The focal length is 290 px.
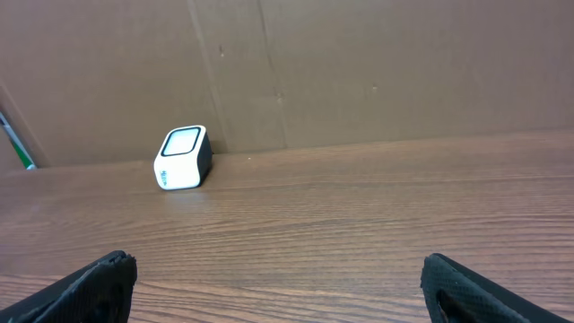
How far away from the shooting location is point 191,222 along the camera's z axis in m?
0.460

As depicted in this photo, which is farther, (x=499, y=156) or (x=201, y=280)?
(x=499, y=156)

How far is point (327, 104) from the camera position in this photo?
0.599m

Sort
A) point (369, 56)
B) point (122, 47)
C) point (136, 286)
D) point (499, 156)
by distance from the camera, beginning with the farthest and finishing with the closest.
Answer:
point (122, 47) → point (369, 56) → point (499, 156) → point (136, 286)

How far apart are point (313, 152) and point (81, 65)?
59.3cm

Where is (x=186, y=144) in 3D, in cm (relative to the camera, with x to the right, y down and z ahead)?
(-19.5, -3.2, 58.2)

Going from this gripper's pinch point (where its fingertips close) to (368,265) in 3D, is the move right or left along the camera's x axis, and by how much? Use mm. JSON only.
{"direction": "right", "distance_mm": 94}

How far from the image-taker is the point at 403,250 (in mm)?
333

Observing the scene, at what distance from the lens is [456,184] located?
428mm

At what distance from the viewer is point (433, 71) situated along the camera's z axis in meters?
0.528

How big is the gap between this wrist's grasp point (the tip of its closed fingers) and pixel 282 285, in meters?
0.246

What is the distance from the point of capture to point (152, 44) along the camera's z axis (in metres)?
0.625

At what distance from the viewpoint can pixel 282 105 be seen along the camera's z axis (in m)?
0.621

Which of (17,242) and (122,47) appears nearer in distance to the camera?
(17,242)

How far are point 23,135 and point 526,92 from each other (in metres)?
1.241

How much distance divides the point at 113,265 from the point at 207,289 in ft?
0.911

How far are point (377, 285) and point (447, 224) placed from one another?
132mm

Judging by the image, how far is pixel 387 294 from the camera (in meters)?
0.286

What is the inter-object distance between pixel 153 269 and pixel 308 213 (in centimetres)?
22.3

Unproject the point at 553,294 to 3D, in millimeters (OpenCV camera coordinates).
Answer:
(240, 120, 257)

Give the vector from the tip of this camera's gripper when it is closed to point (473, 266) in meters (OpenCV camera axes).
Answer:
(0.196, 0.075, 0.203)

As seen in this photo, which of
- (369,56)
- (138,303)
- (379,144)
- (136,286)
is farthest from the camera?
(379,144)

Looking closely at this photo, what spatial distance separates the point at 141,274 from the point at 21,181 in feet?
2.220

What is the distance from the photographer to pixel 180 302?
12.64 inches

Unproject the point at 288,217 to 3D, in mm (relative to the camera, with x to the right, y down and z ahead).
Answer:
(6, 84, 428)

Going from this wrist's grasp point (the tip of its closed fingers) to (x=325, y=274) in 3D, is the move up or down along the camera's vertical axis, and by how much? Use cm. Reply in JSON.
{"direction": "down", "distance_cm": 9.2}
